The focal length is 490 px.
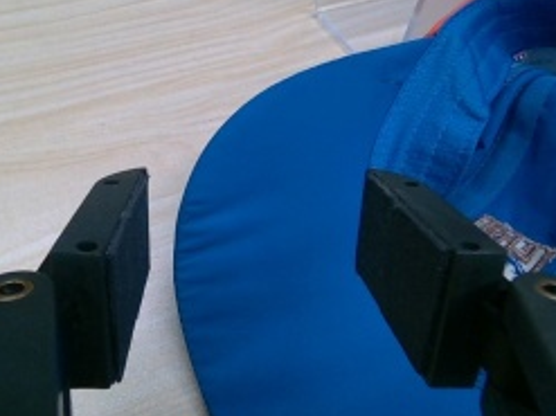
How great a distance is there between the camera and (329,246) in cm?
16.2

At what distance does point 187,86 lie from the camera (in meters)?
0.216

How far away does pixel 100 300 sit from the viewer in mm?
75

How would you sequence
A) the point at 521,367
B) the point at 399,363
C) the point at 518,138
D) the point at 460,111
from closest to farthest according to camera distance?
the point at 521,367 → the point at 399,363 → the point at 460,111 → the point at 518,138

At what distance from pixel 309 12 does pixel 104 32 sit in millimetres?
107

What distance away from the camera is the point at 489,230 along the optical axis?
185mm

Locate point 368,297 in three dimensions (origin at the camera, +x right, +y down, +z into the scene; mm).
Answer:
(28, 29, 160)

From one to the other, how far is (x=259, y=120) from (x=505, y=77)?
0.334ft

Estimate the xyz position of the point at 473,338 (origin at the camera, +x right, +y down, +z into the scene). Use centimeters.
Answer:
(3.1, 2.1, 8.2)

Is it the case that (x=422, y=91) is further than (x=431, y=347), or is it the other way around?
(x=422, y=91)

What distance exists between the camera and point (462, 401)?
14.8 centimetres

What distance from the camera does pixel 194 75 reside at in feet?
0.726

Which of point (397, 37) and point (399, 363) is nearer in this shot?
point (399, 363)

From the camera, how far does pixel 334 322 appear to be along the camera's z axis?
0.154 meters

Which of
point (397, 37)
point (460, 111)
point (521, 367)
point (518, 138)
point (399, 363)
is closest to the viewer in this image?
point (521, 367)

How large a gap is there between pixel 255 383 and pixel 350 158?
3.10 inches

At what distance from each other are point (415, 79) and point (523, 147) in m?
0.052

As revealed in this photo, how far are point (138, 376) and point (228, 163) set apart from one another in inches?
2.74

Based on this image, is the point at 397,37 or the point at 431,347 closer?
the point at 431,347

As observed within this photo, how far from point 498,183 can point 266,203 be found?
0.314ft

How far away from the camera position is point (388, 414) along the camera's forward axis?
144 millimetres

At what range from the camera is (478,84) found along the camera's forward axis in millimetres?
179

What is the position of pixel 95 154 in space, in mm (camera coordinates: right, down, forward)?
(-72, -21, 187)
